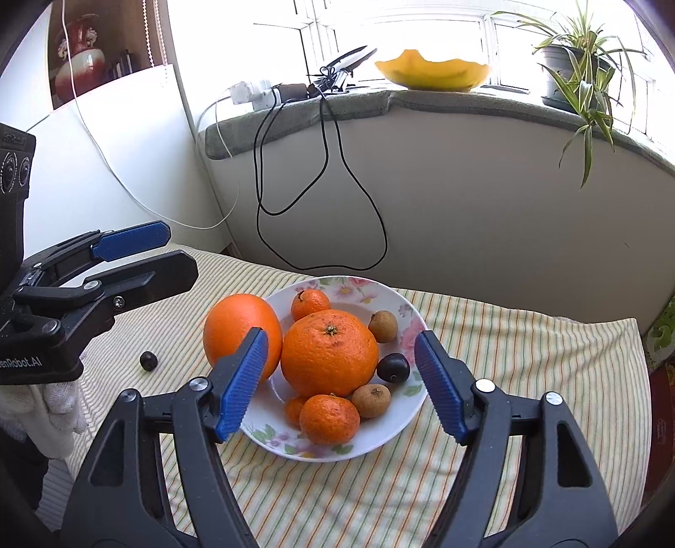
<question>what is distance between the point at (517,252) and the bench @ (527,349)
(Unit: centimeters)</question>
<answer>24.2</answer>
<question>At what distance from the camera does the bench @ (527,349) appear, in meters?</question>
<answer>0.185</answer>
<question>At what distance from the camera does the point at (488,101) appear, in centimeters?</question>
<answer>25.1</answer>
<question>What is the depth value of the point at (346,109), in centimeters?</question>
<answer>33.7</answer>
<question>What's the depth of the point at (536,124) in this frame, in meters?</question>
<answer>0.233</answer>
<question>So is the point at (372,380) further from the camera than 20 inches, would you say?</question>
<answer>No</answer>
